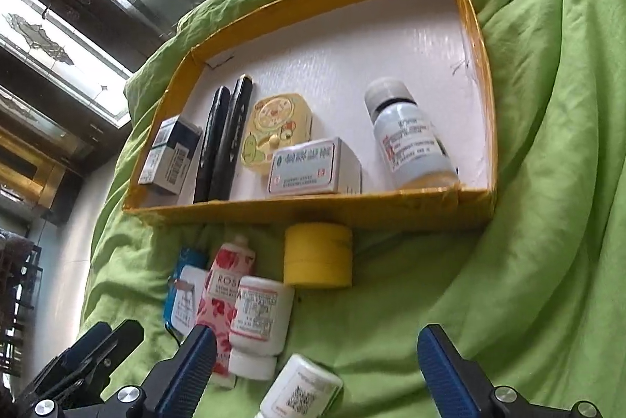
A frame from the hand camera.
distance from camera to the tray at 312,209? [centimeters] about 16.7 centimeters
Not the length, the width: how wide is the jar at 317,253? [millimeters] about 38 millimeters
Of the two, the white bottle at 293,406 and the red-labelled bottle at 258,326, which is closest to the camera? the white bottle
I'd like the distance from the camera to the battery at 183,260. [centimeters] about 24.3 centimeters
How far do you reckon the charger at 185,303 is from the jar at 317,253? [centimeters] about 11.5 centimeters
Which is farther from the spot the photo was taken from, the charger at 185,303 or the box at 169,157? the box
